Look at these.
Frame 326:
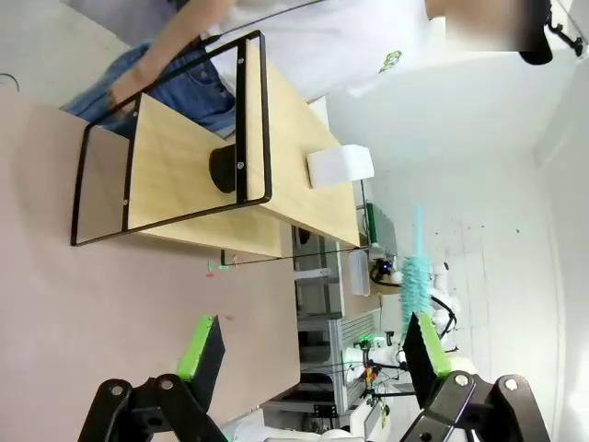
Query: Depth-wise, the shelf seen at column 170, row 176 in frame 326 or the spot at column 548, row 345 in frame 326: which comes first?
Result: the shelf seen at column 170, row 176 in frame 326
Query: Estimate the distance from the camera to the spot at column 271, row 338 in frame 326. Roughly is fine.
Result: about 95 cm
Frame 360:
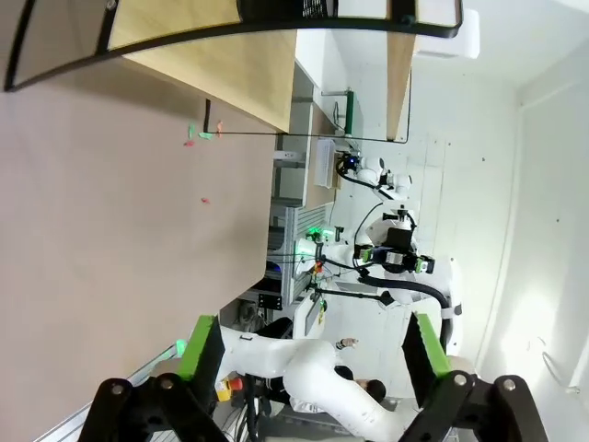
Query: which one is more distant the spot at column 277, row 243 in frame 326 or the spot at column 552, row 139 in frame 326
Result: the spot at column 552, row 139 in frame 326
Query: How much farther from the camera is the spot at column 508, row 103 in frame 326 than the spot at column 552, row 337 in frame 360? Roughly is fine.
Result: 31 cm
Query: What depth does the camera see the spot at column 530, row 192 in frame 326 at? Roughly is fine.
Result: about 295 cm
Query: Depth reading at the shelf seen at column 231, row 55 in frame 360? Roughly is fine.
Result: about 33 cm
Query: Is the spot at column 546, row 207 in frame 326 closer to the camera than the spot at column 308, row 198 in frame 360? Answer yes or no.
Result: no
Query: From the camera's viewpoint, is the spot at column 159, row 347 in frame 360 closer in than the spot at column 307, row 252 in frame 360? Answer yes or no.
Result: yes
